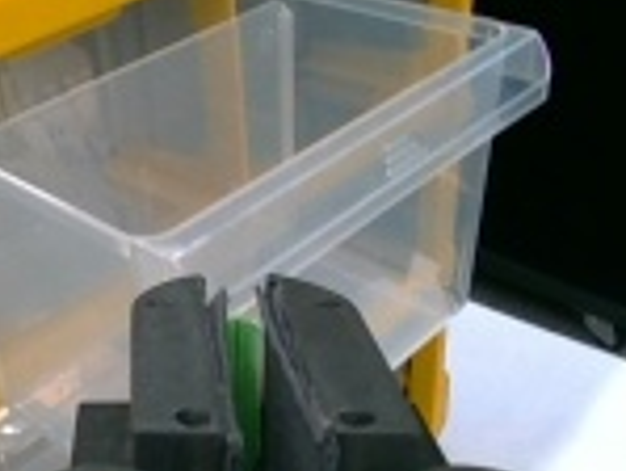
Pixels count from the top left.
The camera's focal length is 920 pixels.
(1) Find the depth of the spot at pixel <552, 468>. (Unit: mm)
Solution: Around 499 mm
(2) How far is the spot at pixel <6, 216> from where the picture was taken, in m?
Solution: Around 0.173 m
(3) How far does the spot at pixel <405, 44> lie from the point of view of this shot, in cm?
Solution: Around 24.5 cm
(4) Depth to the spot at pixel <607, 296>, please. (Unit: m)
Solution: Around 1.486 m
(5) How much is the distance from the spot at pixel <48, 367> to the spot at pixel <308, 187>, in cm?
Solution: Around 7.3 cm
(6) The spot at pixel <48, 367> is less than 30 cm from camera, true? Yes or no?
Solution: Yes
